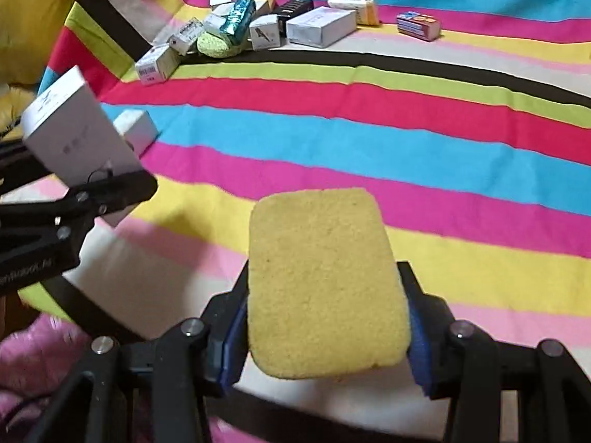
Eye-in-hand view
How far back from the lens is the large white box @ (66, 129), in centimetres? Around 10.7 centimetres.
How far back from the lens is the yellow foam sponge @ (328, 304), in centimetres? Around 8.8 centimetres.
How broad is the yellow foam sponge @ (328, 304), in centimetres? Around 4.6 centimetres.
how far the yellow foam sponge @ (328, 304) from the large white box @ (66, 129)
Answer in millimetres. Around 134 millimetres.
